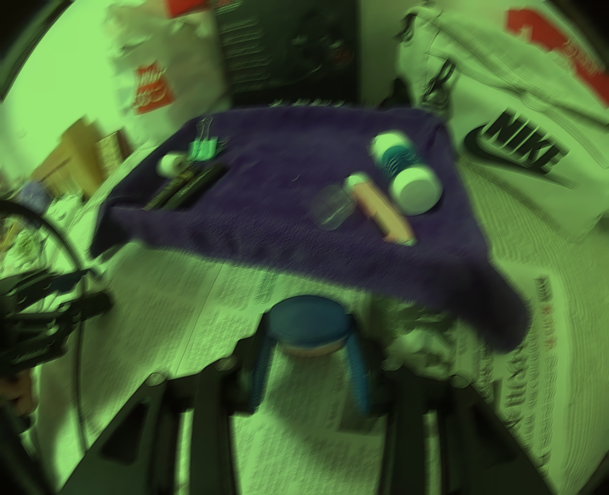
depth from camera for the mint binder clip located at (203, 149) ~238 millimetres
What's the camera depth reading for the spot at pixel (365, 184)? ~172 millimetres
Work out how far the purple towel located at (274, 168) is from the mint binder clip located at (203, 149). ~105 millimetres
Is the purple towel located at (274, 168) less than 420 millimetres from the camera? Yes
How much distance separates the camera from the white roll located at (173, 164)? ~207 millimetres
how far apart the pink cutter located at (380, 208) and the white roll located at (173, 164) ~215 millimetres
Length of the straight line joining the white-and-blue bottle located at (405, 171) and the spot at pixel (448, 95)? ~135 millimetres
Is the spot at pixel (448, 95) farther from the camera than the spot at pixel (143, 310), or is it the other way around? The spot at pixel (448, 95)
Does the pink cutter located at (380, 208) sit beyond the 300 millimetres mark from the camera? No
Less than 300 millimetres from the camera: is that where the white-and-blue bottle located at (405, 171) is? Yes
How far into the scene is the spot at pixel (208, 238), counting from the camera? ~139 millimetres
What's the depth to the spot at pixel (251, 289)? ~145 millimetres
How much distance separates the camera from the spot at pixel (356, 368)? ~83 millimetres
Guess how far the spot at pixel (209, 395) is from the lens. ~60 millimetres
